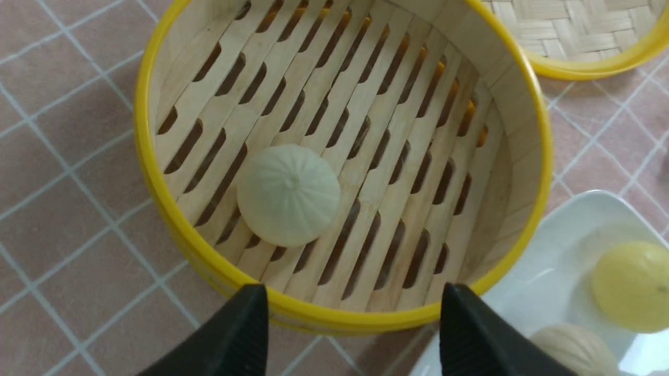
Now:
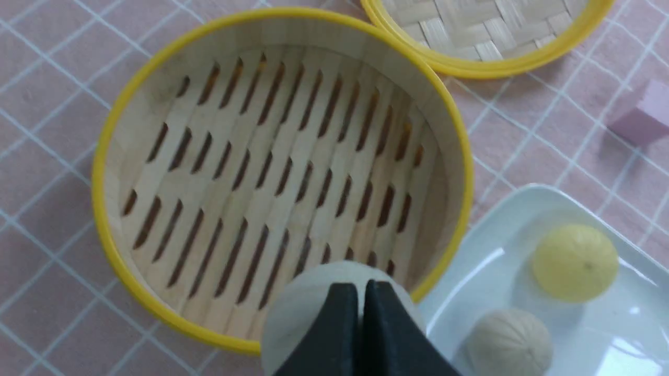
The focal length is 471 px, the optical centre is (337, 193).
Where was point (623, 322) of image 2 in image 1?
out of view
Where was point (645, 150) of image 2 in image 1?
out of view
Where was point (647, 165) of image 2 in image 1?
out of view
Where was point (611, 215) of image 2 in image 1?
out of view
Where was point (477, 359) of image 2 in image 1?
hidden
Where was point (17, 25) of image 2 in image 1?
out of view
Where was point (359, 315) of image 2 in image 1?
on the gripper
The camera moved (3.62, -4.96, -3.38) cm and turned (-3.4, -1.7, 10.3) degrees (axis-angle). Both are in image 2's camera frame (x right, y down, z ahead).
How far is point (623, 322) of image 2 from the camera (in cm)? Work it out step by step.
In image 1: out of view, so can't triangulate
Depth ≈ 33.4 cm
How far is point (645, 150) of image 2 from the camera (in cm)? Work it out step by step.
In image 1: out of view, so can't triangulate
Depth ≈ 38.1 cm
